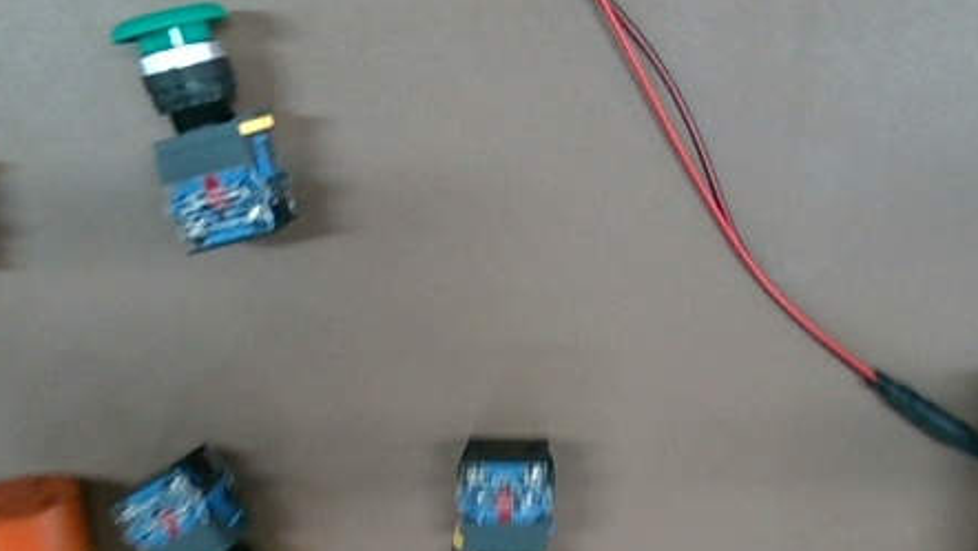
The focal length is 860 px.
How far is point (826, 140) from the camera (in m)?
0.301
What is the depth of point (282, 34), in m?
0.302
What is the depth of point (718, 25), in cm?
29.2
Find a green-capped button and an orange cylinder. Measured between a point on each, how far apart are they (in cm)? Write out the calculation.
Green-capped button: at (182, 25), depth ≈ 27.7 cm
Orange cylinder: at (21, 527), depth ≈ 32.7 cm
Gap in the image plane ≈ 19.0 cm
Depth gap = 32.7 - 27.7 = 5.0 cm
Distance = √(gap in the image plane² + depth gap²) = √(19.0² + 5.0²) = 19.6 cm
